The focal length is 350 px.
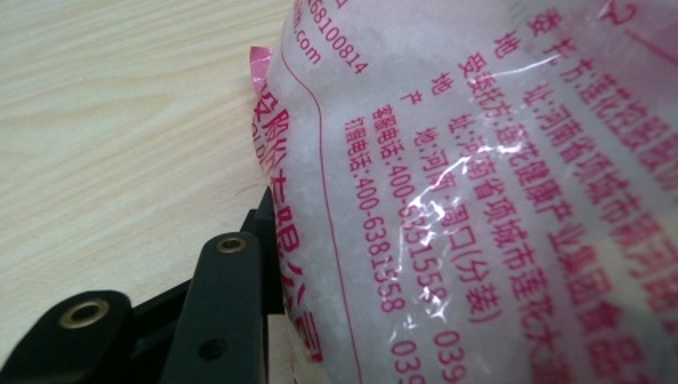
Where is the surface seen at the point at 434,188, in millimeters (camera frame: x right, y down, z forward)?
(18, -1, 64)

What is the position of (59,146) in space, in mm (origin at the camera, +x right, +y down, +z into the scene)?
(-109, -18, 135)

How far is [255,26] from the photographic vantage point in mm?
179

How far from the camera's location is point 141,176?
0.13 metres

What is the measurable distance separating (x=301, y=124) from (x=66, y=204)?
9.9cm

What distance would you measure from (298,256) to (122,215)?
85 mm

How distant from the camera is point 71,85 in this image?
151 millimetres

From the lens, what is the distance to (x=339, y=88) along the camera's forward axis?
82mm

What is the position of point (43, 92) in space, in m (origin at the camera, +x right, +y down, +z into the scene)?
(-0.127, -0.043, 0.148)

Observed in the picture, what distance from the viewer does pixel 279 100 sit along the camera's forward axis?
9.2 cm

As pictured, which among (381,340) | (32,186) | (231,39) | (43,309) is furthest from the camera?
(231,39)

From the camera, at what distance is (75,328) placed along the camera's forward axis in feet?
0.18

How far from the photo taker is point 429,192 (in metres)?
0.06

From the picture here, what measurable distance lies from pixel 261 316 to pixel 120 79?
14.6cm

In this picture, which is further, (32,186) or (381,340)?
(32,186)

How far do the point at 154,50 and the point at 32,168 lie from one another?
0.07 metres

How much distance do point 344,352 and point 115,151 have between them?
12.3cm

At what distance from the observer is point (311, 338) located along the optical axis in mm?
67

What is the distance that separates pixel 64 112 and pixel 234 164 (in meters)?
0.08

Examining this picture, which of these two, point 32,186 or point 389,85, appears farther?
point 32,186

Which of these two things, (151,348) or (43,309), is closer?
(151,348)

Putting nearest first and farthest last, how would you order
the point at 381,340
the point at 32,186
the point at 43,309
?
the point at 381,340 → the point at 43,309 → the point at 32,186

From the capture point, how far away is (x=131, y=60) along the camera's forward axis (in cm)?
16.1
